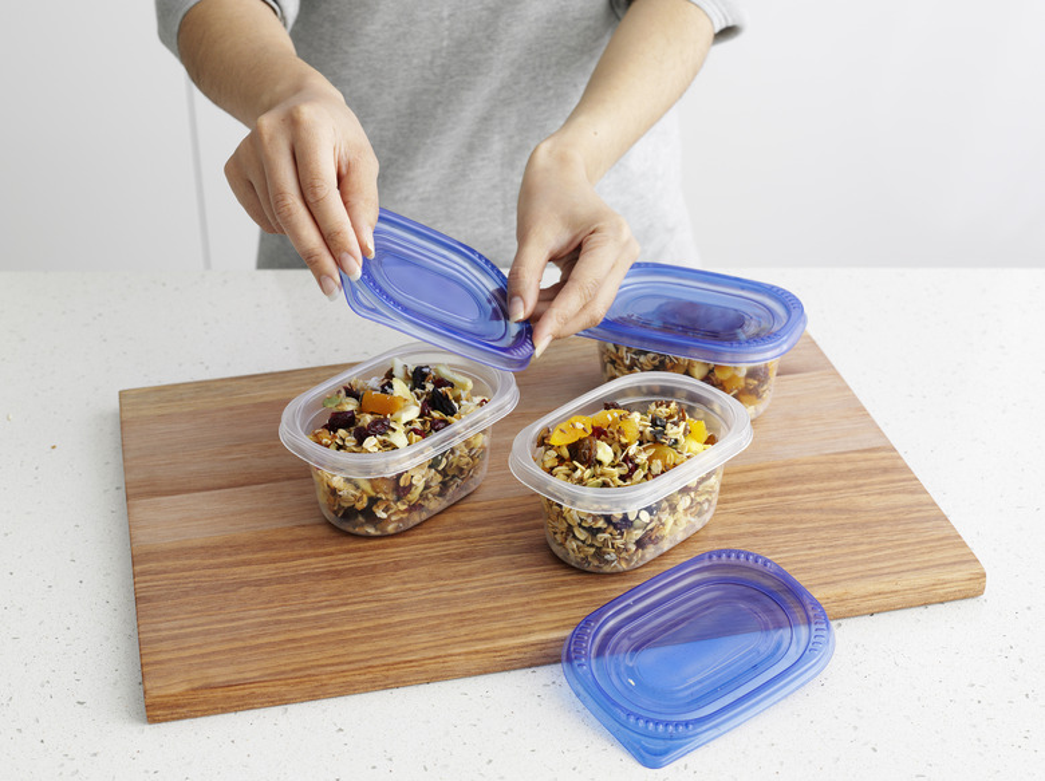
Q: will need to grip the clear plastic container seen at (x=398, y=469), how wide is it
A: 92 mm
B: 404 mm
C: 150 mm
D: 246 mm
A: A
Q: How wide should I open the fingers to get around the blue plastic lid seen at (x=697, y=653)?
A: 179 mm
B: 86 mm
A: B
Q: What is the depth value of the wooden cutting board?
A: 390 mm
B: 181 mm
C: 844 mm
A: C
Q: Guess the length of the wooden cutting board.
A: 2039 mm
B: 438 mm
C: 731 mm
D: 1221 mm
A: B
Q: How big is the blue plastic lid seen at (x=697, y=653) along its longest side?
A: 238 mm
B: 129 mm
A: B
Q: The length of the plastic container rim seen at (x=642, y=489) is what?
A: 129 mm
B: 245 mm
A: A
